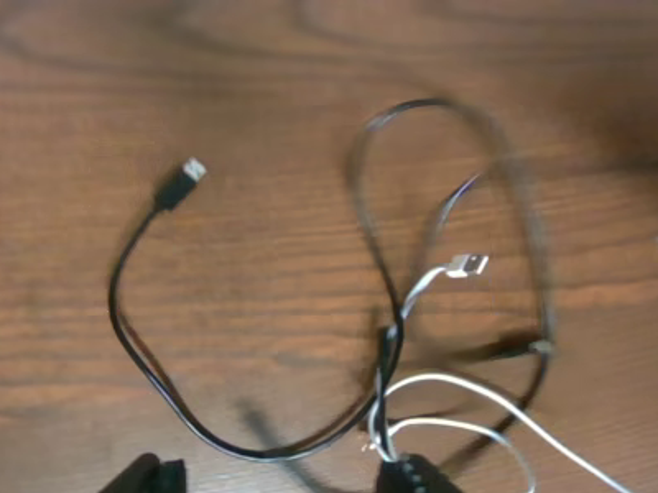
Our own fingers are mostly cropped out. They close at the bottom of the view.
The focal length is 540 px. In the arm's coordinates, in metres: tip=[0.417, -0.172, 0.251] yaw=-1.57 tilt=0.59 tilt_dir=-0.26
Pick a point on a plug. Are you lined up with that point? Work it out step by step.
Plug: at (189, 175)
Where the gripper would land: (210, 392)
Offset right in the picture ≈ -0.017 m
Offset up in the picture ≈ 0.141 m
Picture right, in the arm's axes = (cos(yaw), sin(yaw)) = (cos(-1.57), sin(-1.57)) = (0.001, -1.000)
Picture up, in the arm's axes = (-sin(yaw), cos(yaw)) = (1.000, 0.001)
Move = offset right × picture right + offset up × picture up = -0.017 × (0.001, -1.000) + 0.141 × (1.000, 0.001) = (0.141, 0.017) m
Target = tip + move = (0.417, -0.172) + (0.141, 0.017) = (0.558, -0.155) m
Length of the move = √(0.141² + 0.017²) = 0.142 m
Lined up (within 0.02 m)? 0.142 ≥ 0.02, so no
